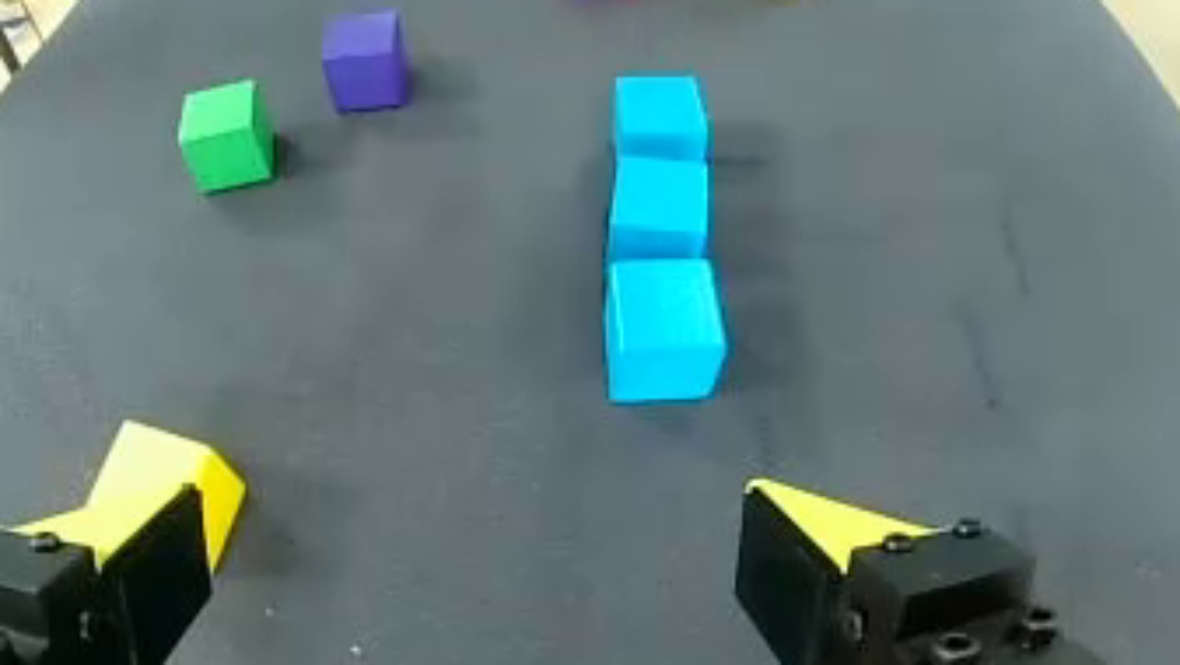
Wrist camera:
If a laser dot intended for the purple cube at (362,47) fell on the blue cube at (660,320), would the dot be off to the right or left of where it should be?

right

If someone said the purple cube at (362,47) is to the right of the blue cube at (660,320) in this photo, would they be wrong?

yes

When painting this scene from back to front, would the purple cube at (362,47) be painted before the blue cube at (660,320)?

yes

